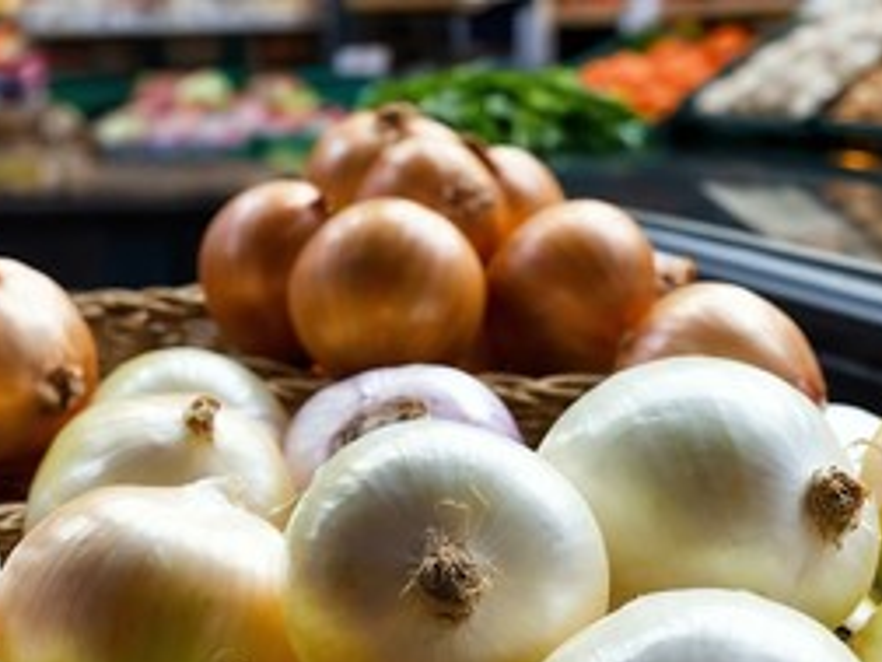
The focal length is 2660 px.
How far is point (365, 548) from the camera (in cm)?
66.9
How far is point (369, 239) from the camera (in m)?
0.950
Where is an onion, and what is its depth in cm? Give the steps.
Position in the image: (719, 485)
Edges: (561, 415), (873, 562)
Size in pixels = sqrt((873 - 561)^2 + (562 - 415)^2) = 345 px
Physical size ≈ 9.2 cm
Depth = focal length * physical size / size in pixels = 2660 * 9.2 / 345 = 70.9 cm
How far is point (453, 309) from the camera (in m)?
0.959
